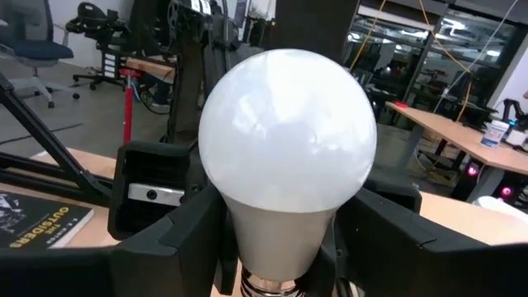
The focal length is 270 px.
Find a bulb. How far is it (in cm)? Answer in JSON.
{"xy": [286, 134], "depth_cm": 6.4}
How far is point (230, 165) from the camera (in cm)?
6.8
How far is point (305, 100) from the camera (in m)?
0.07
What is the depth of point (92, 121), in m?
2.50
